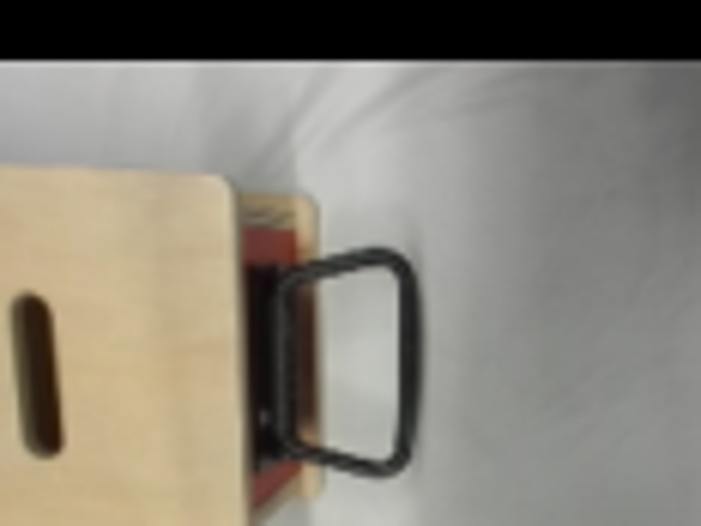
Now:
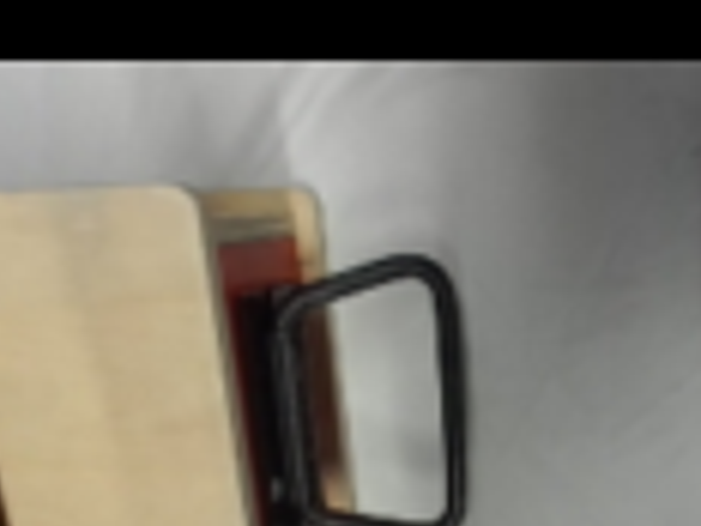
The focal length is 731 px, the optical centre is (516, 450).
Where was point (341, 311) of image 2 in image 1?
[325, 288]
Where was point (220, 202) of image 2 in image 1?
[247, 196]
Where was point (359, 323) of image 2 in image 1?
[339, 297]
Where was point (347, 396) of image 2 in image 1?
[326, 361]
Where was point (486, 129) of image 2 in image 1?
[454, 161]
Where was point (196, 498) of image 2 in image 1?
[207, 406]
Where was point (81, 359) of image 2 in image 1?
[134, 294]
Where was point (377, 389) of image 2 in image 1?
[351, 358]
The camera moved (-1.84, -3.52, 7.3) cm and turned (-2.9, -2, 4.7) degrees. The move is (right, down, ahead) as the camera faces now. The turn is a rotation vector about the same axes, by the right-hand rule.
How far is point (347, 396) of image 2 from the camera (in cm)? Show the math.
Same point in image 1: (326, 361)
Lens distortion: small
Without the rotation = (326, 361) rotated by (2.9, 2, -4.7) degrees = (344, 339)
Shift in y = 339 − 396 = -57 px
Pixels from centre = 339 − 450 = -111 px
Depth = (focal length × move down − pixels from centre × move ahead) ÷ shift = (731 × (-3.52) − (-111) × 7.3) ÷ (-57) = (-2573.12 − (-810.3)) ÷ (-57) = -1762.82 ÷ (-57) = 30.9 cm
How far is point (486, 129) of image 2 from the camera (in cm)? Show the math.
Same point in image 1: (454, 161)
Lens distortion: small
Without the rotation = (454, 161) rotated by (2.9, 2, -4.7) degrees = (453, 123)
Shift in x = 453 − 486 = -33 px
Pixels from centre = 453 − 516 = -63 px
Depth = (focal length × move right − pixels from centre × move ahead) ÷ shift = (731 × (-1.84) − (-63) × 7.3) ÷ (-33) = (-1345.04 − (-459.9)) ÷ (-33) = -885.14 ÷ (-33) = 26.8 cm
